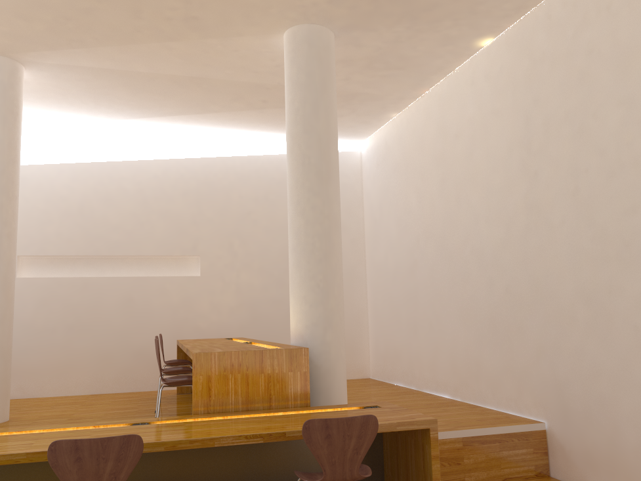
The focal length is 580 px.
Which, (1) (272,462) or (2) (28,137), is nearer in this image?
(1) (272,462)

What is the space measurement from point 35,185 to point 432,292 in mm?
4846

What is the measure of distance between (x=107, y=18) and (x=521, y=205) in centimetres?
361

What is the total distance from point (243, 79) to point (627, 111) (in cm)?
360

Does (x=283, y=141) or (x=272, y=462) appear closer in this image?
(x=272, y=462)

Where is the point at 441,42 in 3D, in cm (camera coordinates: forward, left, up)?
(501, -105, 171)

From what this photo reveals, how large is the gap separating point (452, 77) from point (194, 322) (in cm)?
419

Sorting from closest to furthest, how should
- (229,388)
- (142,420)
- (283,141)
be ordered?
(142,420) → (229,388) → (283,141)

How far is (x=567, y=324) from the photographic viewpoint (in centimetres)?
405

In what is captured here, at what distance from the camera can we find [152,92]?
20.2 feet

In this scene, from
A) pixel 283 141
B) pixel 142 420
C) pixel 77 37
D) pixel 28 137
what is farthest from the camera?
pixel 283 141

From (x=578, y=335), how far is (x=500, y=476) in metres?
1.14

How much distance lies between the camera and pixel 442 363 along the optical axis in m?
5.83

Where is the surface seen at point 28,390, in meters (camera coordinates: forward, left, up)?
(6.66, 3.35, -1.71)

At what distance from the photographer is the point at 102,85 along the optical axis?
5.96 meters

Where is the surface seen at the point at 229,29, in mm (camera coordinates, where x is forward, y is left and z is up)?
(4798, 755, 1743)

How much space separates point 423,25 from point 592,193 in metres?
1.93

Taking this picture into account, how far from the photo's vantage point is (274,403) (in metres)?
3.78

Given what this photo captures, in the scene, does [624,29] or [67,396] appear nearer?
[624,29]

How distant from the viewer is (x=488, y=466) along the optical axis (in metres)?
4.10

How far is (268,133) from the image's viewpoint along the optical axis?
7619 mm

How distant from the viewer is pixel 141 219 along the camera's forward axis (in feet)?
23.8

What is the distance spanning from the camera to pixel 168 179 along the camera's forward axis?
7.41 meters
